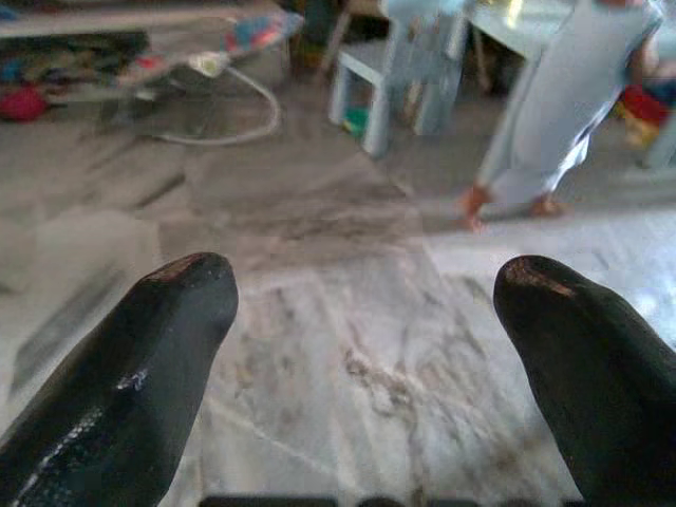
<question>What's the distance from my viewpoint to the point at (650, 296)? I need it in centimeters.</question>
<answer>Approximately 110.2 centimeters.</answer>
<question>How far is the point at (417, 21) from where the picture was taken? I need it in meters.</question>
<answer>Close to 1.273 meters.</answer>
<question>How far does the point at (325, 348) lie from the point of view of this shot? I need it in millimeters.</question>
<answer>Looks like 950 millimeters.</answer>
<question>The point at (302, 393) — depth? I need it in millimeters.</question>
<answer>That's 876 millimeters.</answer>
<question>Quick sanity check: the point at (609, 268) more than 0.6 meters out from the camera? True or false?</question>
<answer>true</answer>
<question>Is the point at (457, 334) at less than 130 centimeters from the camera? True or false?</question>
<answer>true</answer>
